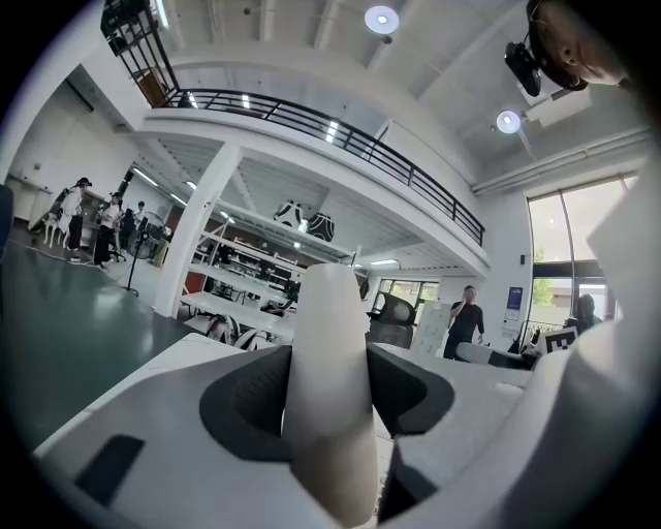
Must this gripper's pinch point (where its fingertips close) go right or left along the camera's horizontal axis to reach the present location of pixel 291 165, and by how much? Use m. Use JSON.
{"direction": "left", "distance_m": 0.476}

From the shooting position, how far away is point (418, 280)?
14.578ft

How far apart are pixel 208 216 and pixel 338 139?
2.214 meters

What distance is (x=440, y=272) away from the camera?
3746mm

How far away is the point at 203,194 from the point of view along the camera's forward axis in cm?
144.4

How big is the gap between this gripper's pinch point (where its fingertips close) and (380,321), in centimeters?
83.2

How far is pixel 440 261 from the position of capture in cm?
350.8

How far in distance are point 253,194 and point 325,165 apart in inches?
97.40

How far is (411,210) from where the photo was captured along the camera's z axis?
2.091 metres

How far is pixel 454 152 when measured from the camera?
271.1cm

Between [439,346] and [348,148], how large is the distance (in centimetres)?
436.0

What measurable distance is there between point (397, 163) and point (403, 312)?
103.14 inches

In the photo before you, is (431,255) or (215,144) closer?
(215,144)

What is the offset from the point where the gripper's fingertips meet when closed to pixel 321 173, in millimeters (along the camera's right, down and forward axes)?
(-92, -1217, 1676)

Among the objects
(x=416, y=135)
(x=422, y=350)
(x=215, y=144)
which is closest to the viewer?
(x=215, y=144)

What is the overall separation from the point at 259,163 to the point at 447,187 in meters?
3.896

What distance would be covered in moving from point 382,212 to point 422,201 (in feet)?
2.255

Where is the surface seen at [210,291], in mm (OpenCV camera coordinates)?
(-2041, 453, 2302)

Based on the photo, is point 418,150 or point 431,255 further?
point 431,255

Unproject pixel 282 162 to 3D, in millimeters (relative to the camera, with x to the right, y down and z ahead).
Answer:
(-590, -1325, 1749)

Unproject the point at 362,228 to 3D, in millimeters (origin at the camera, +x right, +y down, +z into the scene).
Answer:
(758, -835, 3430)

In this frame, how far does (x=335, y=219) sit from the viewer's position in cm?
340.8

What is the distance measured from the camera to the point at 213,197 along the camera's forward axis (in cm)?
157.1

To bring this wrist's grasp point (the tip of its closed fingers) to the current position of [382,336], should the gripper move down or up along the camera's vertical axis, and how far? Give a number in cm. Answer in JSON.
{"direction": "down", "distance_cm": 35.6}

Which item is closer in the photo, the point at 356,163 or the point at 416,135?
the point at 356,163

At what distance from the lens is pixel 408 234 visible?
2929mm

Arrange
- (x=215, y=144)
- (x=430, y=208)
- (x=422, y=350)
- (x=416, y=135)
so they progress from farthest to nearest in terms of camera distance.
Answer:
1. (x=422, y=350)
2. (x=416, y=135)
3. (x=430, y=208)
4. (x=215, y=144)
